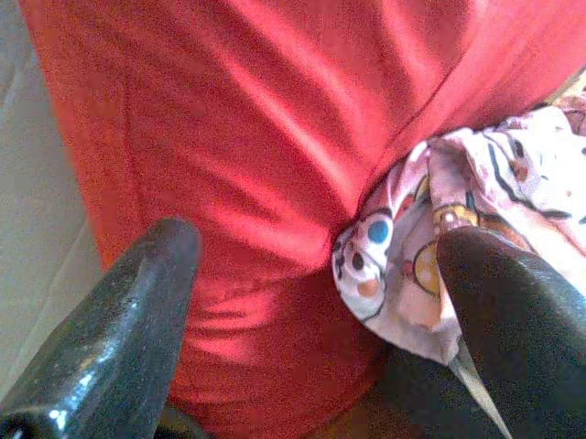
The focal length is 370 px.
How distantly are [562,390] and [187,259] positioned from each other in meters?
0.077

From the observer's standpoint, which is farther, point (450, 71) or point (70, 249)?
point (70, 249)

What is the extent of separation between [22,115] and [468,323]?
34.1cm

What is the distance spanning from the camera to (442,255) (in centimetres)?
10.2

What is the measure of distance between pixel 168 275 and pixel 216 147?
0.488ft

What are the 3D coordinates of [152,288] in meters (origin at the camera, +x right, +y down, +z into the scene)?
(-0.026, 0.013, 0.068)

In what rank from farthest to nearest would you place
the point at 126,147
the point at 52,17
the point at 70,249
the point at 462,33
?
the point at 70,249
the point at 462,33
the point at 126,147
the point at 52,17

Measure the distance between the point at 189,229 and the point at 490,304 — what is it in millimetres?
72

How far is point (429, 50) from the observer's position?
255 mm

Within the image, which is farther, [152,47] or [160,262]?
[152,47]

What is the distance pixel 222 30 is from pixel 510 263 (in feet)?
0.494

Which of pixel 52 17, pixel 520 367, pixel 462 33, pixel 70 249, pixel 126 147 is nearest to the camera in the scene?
pixel 520 367

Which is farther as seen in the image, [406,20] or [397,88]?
[397,88]

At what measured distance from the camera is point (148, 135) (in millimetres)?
195

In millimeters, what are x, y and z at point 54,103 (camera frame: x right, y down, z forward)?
(-126, -62, 191)

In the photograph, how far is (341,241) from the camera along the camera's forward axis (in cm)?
43.6

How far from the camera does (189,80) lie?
175mm

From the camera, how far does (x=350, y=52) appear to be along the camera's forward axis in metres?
0.212

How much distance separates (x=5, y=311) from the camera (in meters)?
0.363

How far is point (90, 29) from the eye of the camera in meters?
0.155

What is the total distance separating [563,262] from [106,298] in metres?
0.450

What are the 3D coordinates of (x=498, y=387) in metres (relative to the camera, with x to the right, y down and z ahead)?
(0.042, 0.034, 0.075)

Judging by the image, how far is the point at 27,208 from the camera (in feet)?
1.070
